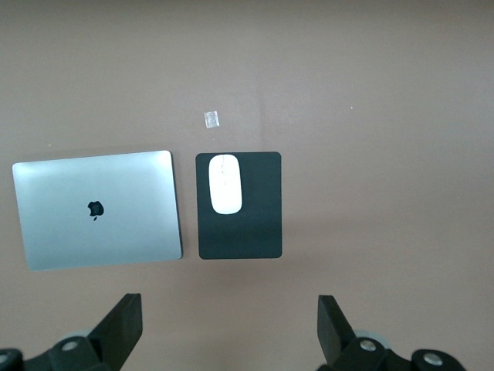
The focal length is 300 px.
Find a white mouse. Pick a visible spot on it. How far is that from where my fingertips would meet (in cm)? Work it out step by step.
Where the fingertips would meet: at (230, 302), depth: about 16.4 cm
White mouse: at (225, 187), depth: about 56.2 cm
Ahead = object depth - fingertip depth = 56.2 - 16.4 = 39.8 cm
Right of the fingertips: about -3.4 cm
Down from the fingertips: about -6.5 cm
Straight-line distance = sqrt(ahead^2 + right^2 + down^2) = sqrt(39.8^2 + (-3.4)^2 + (-6.5)^2) = 40.5 cm
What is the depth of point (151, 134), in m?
0.569
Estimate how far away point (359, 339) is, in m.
0.108
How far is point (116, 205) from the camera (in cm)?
57.2
